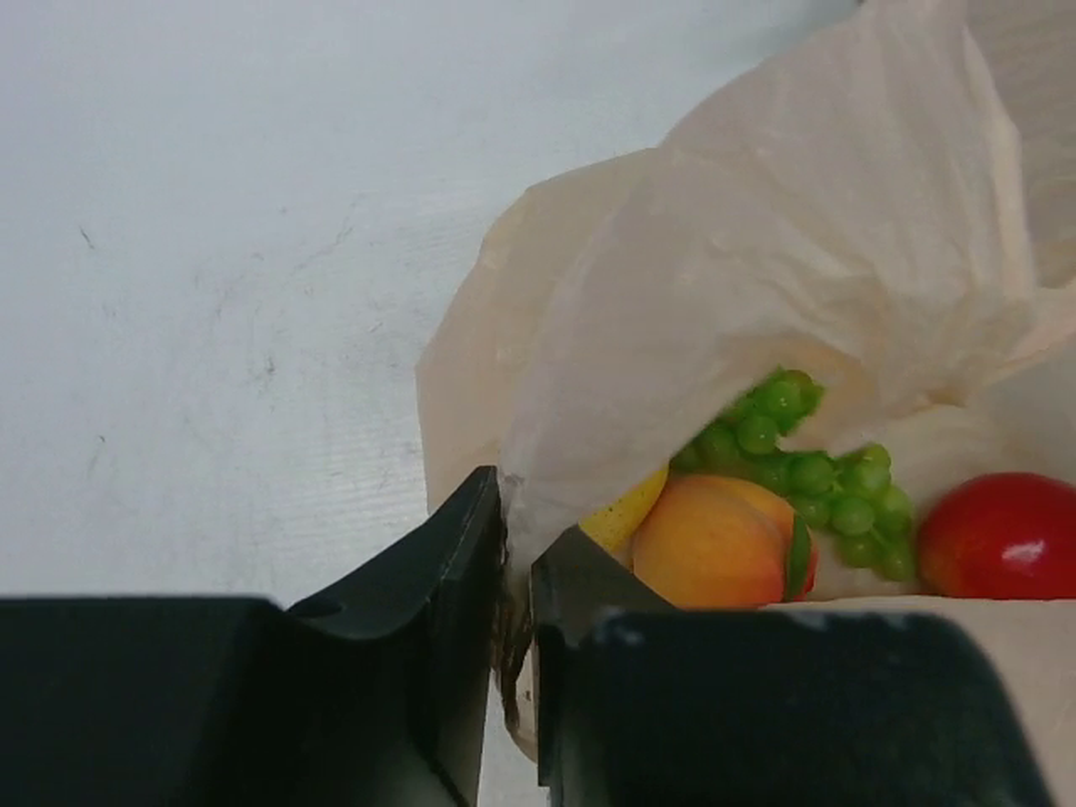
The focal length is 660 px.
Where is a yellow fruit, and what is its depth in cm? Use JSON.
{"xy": [622, 525], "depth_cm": 28.3}
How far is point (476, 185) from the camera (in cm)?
36.9
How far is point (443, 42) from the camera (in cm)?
38.6
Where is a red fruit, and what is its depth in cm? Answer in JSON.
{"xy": [999, 537], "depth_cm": 27.0}
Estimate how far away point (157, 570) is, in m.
0.334
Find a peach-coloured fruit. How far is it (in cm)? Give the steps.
Pixel: (708, 550)
Endpoints: (649, 515), (780, 597)
Size in the image = √((780 - 649)² + (597 - 515)²) = 155 px
True size ≈ 6.3 cm
Distance from the camera = focal length × true size / size in the image = 660 × 6.3 / 155 = 26.8 cm
